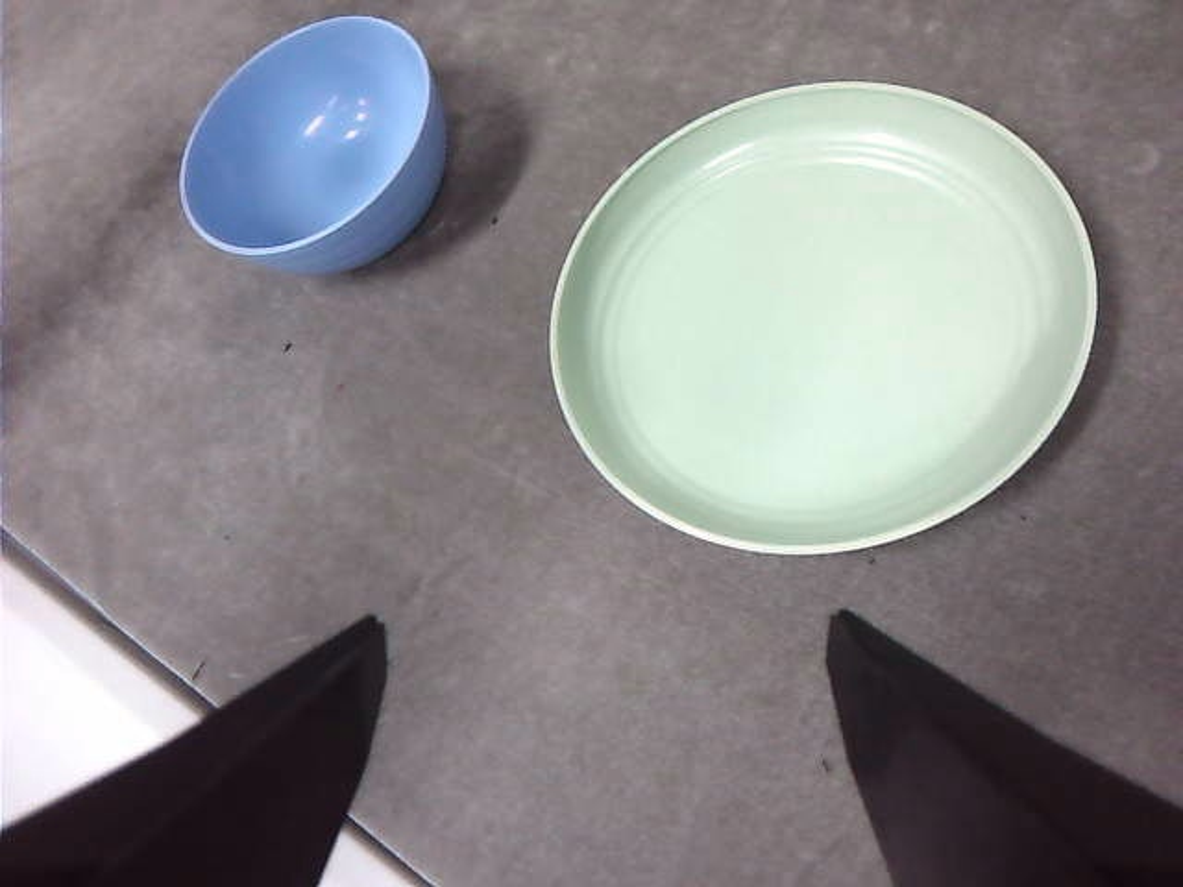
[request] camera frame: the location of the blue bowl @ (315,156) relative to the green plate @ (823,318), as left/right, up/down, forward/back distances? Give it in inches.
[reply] Left by 9.5 inches, up by 4.0 inches and forward by 4.4 inches
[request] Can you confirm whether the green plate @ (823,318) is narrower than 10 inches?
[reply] Yes
